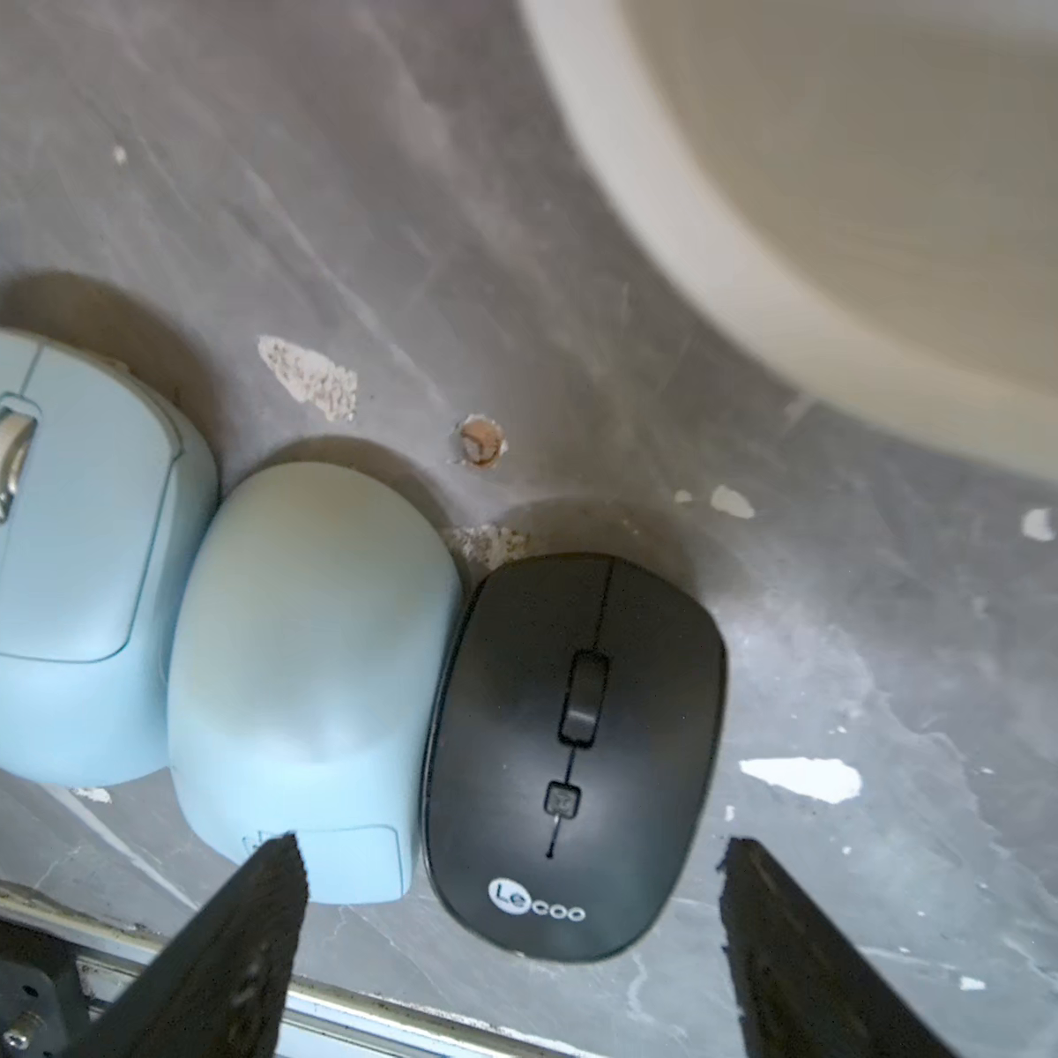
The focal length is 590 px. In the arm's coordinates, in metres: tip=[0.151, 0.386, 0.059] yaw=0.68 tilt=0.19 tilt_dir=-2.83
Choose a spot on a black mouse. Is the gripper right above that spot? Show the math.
Black mouse: pixel (577, 729)
Where the gripper would land: (513, 767)
Gap right in the image ≈ 0.011 m
Gap up in the image ≈ 0.009 m
Image right, in the arm's axes = (cos(yaw), sin(yaw)) = (cos(0.68), sin(0.68)) = (0.778, 0.629)
Image up, in the arm's axes = (-sin(yaw), cos(yaw)) = (-0.629, 0.778)
Move = gap right × image right + gap up × image up = 0.011 × (0.778, 0.629) + 0.009 × (-0.629, 0.778) = (0.003, 0.014) m
Target = tip + move = (0.151, 0.386) + (0.003, 0.014) = (0.154, 0.400) m
Length of the move = √(0.003² + 0.014²) = 0.014 m
Lined up (within 0.02 m)? 0.014 < 0.02, so yes
